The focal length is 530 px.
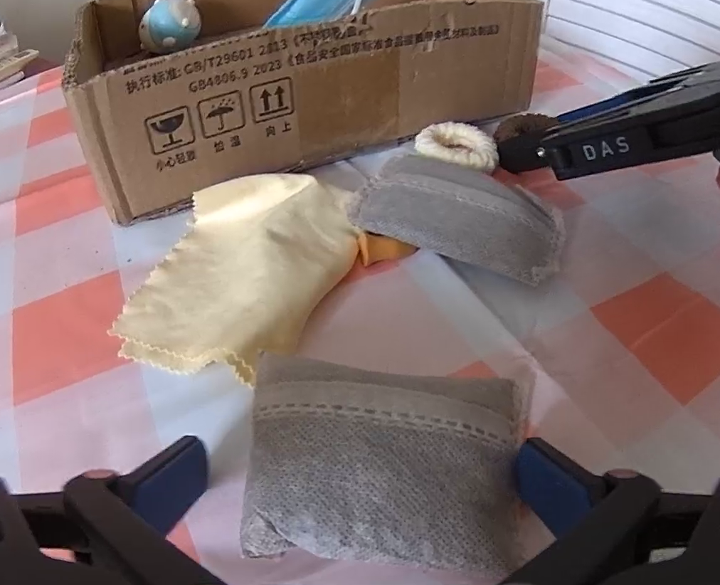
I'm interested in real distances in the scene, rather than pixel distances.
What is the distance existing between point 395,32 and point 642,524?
0.748 ft

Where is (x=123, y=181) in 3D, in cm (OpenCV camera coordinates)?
(-10.5, -5.0, 21.8)

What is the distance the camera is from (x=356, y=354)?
18.2 cm

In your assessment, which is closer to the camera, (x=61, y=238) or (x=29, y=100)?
(x=61, y=238)

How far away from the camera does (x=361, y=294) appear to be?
0.20 meters

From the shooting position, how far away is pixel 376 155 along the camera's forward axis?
27.5 centimetres

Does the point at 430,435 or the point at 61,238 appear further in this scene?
the point at 61,238

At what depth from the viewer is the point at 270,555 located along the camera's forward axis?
0.13 m

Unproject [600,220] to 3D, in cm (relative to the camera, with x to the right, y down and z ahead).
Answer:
(11.6, -3.6, 23.8)

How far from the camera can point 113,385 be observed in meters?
0.17

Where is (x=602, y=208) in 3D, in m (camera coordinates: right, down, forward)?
(0.122, -0.043, 0.245)

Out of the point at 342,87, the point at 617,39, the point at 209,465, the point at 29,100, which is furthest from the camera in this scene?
the point at 617,39

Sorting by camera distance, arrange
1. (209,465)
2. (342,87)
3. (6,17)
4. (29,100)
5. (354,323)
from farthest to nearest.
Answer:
(6,17) → (29,100) → (342,87) → (354,323) → (209,465)

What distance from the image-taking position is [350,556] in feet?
0.41

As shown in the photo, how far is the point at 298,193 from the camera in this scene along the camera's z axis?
0.22 metres

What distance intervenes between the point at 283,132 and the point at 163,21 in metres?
0.20

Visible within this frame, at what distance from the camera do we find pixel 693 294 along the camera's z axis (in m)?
0.20

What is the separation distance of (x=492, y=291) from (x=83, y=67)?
0.751 ft

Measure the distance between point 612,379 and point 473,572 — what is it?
0.09 meters

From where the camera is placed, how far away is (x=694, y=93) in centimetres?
15.6

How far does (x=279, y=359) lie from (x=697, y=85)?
190 millimetres

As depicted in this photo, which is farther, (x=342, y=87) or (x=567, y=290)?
(x=342, y=87)

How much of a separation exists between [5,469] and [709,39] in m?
0.58
